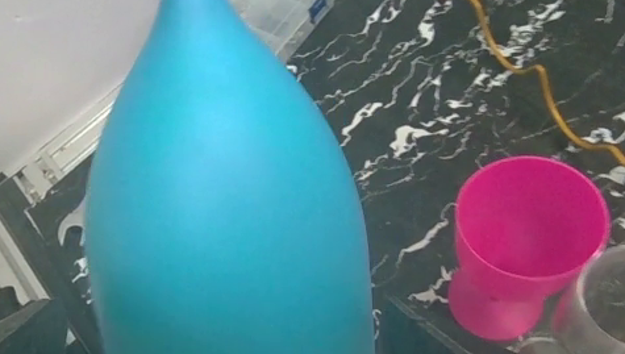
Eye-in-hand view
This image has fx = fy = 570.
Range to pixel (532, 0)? around 0.661 m
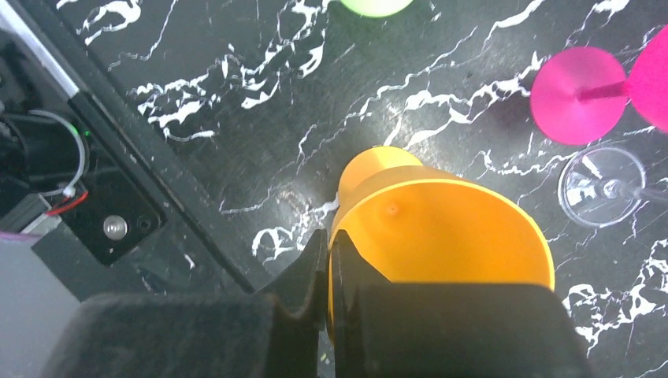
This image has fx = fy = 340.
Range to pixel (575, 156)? around 0.273 m
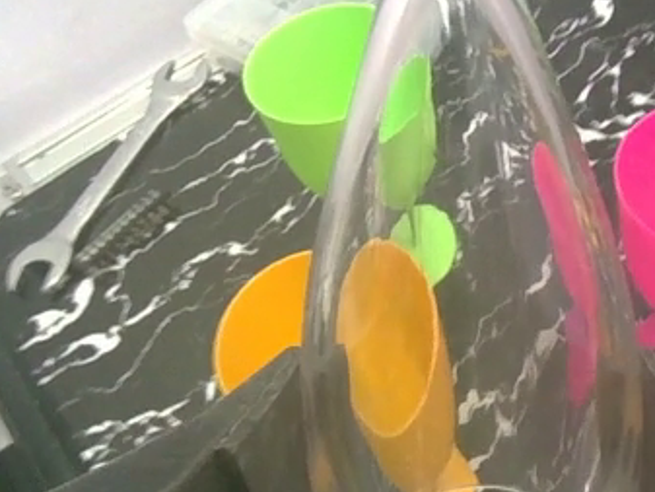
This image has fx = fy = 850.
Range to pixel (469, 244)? around 0.102 m
